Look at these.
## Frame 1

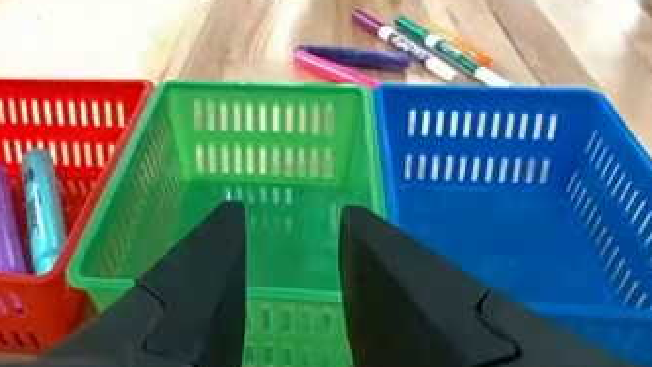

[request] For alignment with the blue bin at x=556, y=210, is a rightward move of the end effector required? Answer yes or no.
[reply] yes
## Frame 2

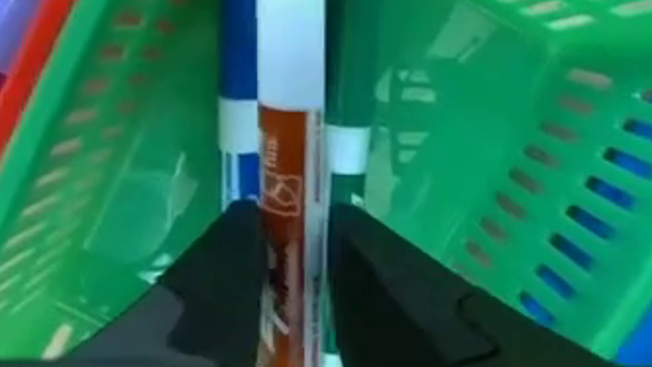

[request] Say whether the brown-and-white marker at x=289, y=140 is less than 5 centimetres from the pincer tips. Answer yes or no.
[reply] yes
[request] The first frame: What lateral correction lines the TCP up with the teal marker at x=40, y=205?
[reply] 11.2 centimetres left
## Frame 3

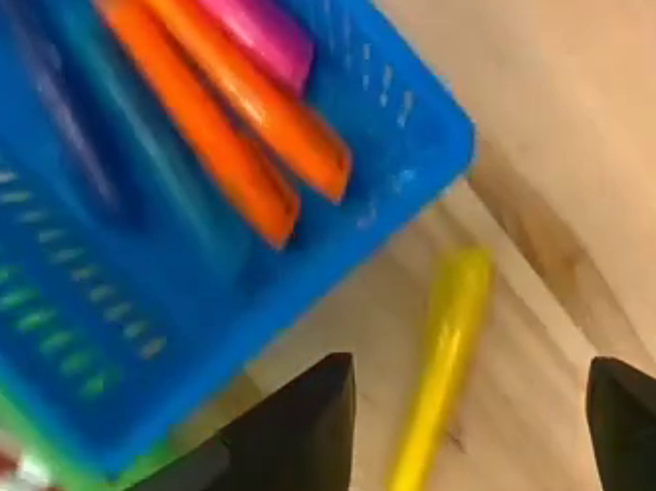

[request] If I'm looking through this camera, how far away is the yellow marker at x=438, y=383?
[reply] 18.8 centimetres
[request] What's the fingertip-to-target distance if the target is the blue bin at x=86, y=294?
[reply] 12.2 centimetres
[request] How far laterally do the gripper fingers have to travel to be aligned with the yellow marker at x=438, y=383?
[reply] 0.6 centimetres left
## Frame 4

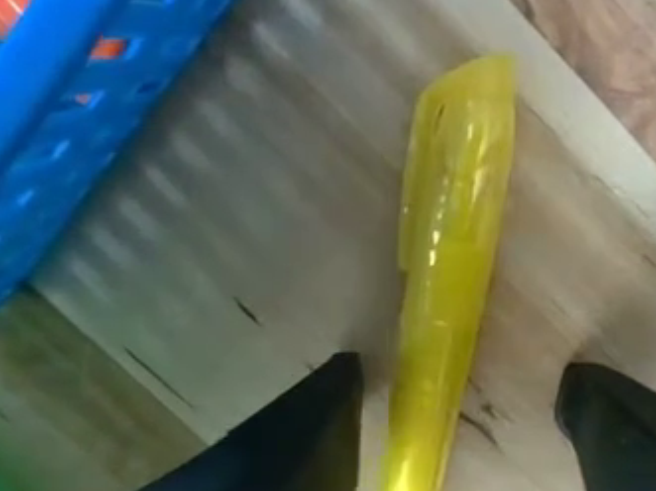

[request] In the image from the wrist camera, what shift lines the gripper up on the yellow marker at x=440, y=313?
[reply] 0.8 centimetres left and 1.6 centimetres up
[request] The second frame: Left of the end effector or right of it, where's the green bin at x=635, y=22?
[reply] right
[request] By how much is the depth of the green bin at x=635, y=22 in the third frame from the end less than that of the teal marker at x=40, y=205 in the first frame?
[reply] 18.7 centimetres
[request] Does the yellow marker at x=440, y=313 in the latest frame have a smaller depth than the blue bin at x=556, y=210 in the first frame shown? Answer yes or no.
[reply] yes
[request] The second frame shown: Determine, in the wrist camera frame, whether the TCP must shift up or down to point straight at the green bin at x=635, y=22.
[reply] up
